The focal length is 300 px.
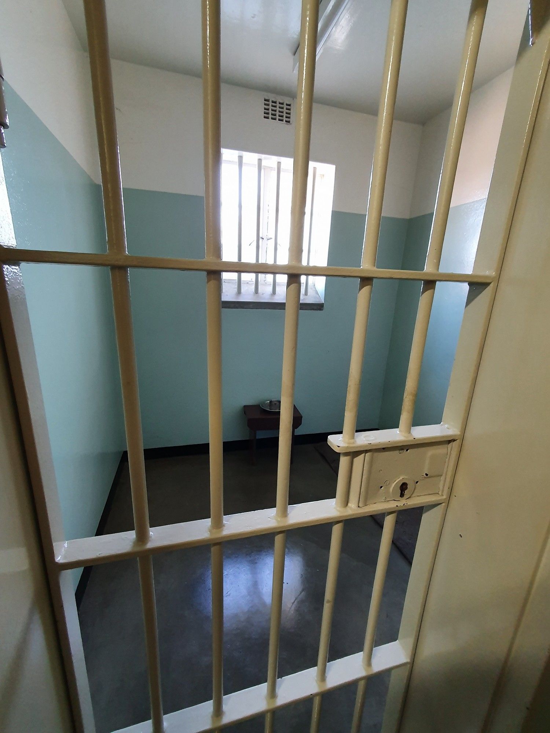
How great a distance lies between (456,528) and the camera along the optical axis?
0.68 metres

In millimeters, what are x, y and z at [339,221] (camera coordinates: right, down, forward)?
(554, -1239, 2604)

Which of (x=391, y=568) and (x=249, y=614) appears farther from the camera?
(x=391, y=568)

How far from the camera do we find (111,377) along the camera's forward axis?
2340mm

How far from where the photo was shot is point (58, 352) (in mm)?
1345

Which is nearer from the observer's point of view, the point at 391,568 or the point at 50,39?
the point at 50,39

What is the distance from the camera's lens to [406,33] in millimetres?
1784

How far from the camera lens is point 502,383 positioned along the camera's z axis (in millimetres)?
559

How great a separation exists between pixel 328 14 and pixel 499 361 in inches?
75.8

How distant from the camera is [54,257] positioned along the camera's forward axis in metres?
0.38

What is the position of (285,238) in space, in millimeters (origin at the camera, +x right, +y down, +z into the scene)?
(92, -1175, 2787)

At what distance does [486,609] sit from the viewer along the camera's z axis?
594 mm

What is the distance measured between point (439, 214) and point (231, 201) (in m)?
2.40

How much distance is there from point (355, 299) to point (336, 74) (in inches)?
62.2

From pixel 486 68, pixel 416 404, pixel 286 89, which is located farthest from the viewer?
pixel 416 404

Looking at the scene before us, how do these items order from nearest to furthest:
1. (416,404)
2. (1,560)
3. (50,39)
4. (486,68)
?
(1,560) → (50,39) → (486,68) → (416,404)

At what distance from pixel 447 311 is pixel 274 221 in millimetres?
1610

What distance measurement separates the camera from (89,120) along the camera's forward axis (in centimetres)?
192

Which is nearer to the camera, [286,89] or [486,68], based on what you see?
[486,68]

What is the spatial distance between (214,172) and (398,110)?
283 centimetres

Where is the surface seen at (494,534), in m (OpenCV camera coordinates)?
(0.42, 0.32, 0.58)

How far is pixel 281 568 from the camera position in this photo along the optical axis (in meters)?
0.64

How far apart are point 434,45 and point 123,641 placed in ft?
11.3
